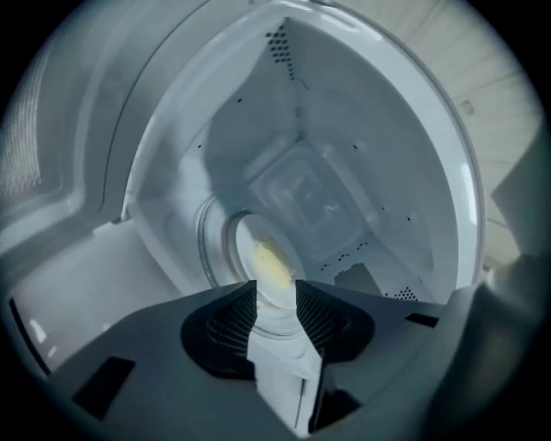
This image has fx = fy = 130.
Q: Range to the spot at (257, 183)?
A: approximately 29.5cm
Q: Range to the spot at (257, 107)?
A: approximately 11.2cm
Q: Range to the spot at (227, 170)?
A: approximately 19.4cm
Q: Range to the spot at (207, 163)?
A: approximately 14.4cm
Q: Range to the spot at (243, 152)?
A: approximately 18.7cm
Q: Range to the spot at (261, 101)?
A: approximately 10.5cm
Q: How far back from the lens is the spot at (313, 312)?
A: approximately 7.1cm
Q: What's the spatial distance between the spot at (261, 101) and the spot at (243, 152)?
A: approximately 9.1cm
